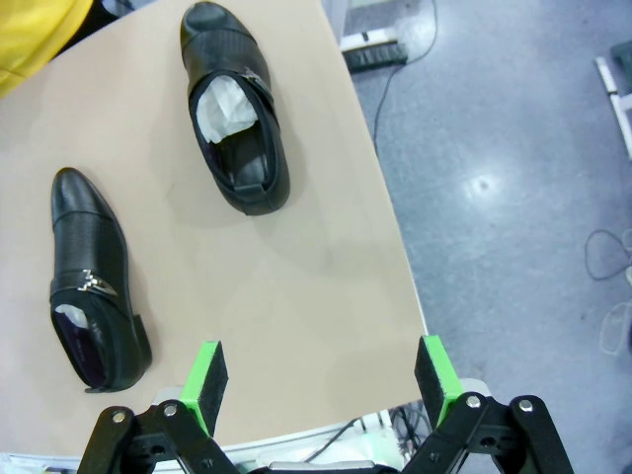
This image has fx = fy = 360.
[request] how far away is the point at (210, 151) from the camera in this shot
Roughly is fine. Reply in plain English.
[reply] In camera coordinates, the point at (210, 151) has a depth of 315 mm.
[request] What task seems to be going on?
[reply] Picking up or arranging shoes
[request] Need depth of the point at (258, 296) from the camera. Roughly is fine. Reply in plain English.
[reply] Judging by eye, the point at (258, 296) is 395 mm from the camera.
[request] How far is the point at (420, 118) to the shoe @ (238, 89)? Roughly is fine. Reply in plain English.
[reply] The actual distance between the point at (420, 118) and the shoe @ (238, 89) is close to 1101 mm.
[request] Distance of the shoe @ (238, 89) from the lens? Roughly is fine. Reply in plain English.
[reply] The shoe @ (238, 89) has a depth from the camera of 301 mm.
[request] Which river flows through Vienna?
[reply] The Danube
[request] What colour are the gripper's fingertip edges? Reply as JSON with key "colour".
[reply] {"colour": "green"}
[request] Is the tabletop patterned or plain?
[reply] Plain
